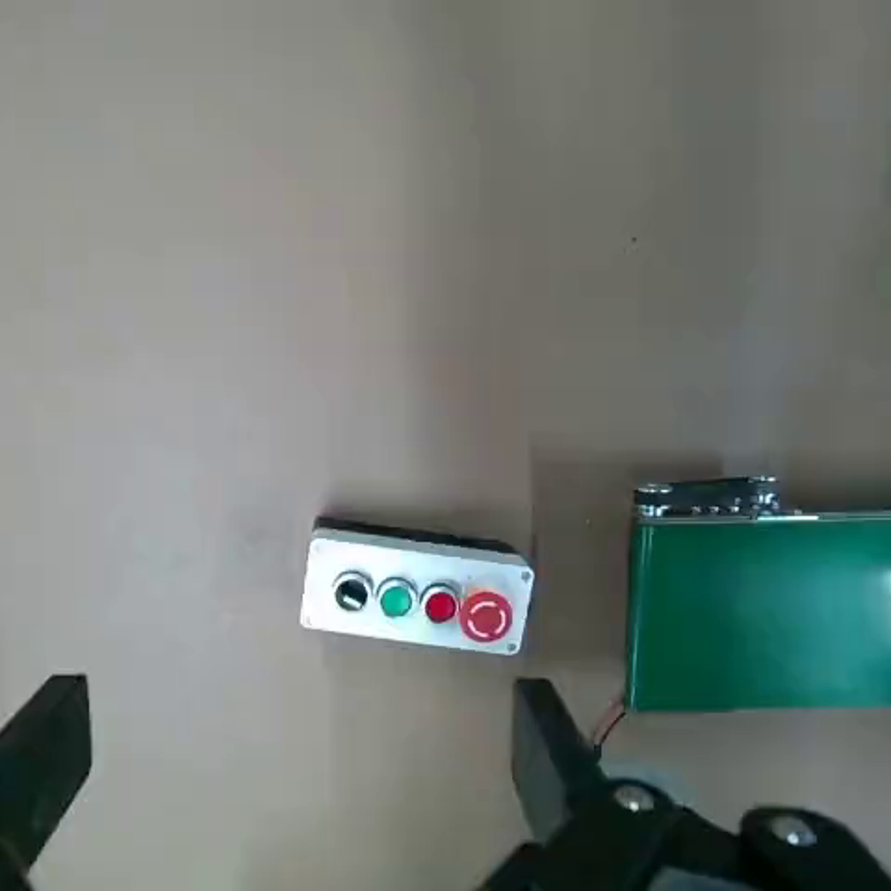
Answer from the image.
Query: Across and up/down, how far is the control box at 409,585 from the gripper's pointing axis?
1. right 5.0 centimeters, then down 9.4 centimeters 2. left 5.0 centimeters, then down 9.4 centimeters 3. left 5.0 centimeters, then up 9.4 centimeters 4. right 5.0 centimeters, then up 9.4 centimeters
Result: 1
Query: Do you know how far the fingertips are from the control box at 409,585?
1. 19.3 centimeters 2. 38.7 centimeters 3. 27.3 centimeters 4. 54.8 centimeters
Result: 2
